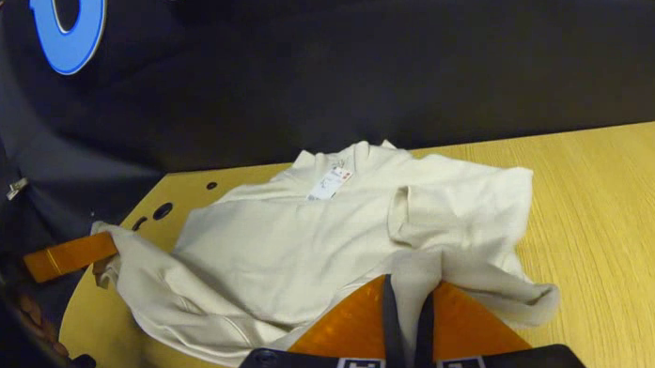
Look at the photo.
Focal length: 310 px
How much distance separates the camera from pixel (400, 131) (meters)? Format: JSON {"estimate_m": 0.391}
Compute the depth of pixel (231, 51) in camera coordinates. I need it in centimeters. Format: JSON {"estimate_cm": 31.3}
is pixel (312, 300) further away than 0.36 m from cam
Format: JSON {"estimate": false}
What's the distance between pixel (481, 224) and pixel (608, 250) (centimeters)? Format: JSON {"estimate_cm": 12.9}
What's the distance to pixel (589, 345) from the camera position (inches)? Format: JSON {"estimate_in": 5.0}
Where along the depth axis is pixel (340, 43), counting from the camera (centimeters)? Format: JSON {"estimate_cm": 28.4}
